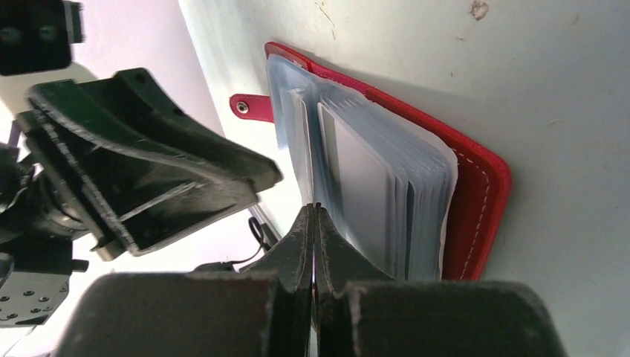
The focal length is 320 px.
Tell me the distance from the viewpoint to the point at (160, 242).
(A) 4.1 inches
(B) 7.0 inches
B
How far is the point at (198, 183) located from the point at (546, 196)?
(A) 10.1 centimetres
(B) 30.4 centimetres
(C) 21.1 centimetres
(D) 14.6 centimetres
D
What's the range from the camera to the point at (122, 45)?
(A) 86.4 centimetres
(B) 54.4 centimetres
B
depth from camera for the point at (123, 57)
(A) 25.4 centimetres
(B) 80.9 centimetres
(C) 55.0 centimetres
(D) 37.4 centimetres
C
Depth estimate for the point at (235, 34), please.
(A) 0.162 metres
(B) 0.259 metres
B
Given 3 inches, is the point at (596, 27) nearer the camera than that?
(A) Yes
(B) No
A
